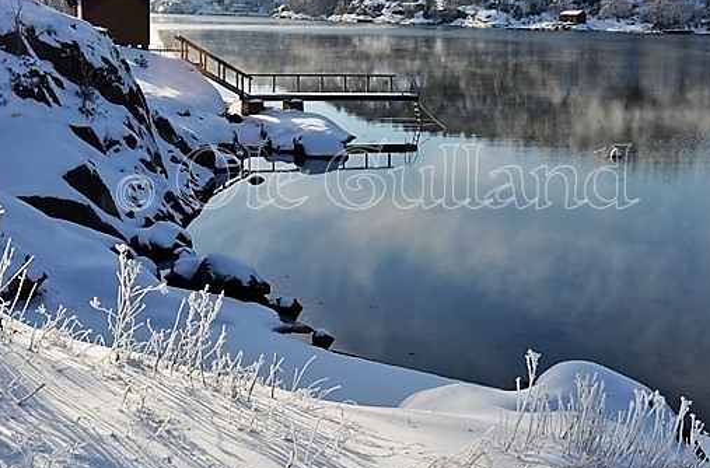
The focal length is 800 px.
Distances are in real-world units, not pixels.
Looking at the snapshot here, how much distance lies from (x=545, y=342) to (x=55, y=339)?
29.6ft

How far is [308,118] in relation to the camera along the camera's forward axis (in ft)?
106

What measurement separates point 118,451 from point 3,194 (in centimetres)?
922

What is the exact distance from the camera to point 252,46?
68666mm

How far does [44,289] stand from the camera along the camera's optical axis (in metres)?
9.13

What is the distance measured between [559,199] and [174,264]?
11454 millimetres

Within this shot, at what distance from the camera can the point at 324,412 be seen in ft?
15.5

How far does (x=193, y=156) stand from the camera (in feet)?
79.4

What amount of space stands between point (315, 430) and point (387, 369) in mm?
5521

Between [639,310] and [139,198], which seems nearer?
[639,310]

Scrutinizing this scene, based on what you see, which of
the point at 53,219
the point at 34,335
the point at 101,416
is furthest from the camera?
the point at 53,219

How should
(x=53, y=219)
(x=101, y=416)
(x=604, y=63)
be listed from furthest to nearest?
(x=604, y=63) → (x=53, y=219) → (x=101, y=416)

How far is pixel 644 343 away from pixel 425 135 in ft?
68.6

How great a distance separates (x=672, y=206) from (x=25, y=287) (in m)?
16.9

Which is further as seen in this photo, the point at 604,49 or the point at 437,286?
the point at 604,49

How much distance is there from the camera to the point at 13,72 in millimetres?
15377

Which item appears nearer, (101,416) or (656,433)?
(101,416)

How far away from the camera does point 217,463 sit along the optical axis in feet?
11.6

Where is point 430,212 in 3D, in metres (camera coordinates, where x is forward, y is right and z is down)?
(20.75, 1.96, -0.57)

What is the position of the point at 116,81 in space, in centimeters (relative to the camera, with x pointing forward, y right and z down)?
(1918, -566, -363)

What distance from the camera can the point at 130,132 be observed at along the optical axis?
1839cm

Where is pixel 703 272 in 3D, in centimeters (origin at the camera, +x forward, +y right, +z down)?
(1585, 693, 76)

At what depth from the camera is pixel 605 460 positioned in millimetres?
4234
